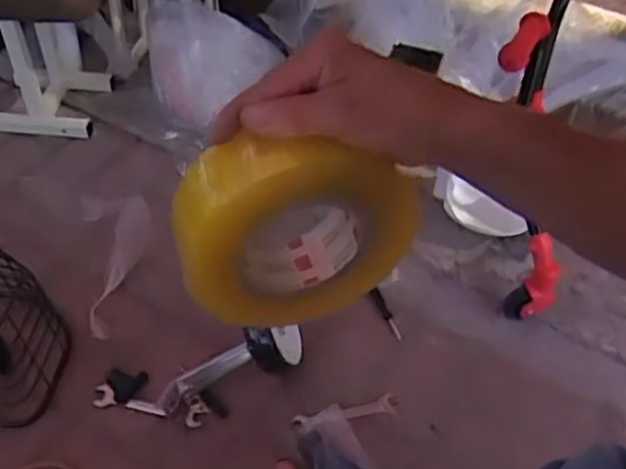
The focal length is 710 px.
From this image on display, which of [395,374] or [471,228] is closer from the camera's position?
[395,374]

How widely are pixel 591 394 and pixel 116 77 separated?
39.07 inches

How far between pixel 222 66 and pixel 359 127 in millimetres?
780

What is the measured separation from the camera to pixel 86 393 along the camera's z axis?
0.93 m

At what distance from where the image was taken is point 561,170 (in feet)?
1.40

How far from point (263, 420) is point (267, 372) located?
0.07 meters

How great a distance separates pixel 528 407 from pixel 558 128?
62.4 cm

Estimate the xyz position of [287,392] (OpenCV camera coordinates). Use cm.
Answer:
(-3.5, 21.2, 93.7)

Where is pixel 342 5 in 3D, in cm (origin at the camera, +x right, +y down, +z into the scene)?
(5.1, -41.1, 133.9)

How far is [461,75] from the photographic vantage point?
3.885 ft

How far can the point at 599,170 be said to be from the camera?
16.85 inches

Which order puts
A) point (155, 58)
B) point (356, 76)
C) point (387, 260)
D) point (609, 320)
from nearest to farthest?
point (356, 76), point (387, 260), point (609, 320), point (155, 58)

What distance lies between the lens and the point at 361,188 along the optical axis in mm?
423

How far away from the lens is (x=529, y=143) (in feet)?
1.36

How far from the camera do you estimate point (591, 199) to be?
0.43 metres

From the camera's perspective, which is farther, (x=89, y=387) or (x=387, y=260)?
(x=89, y=387)

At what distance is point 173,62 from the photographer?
1.19m

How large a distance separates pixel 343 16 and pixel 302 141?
100.7 cm

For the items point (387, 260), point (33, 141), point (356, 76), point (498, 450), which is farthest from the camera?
point (33, 141)

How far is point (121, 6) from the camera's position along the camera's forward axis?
134.2cm

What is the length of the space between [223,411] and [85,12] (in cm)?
71.2

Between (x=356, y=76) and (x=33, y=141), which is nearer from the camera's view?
(x=356, y=76)

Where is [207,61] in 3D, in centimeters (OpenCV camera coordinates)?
(-16.4, -26.4, 111.7)
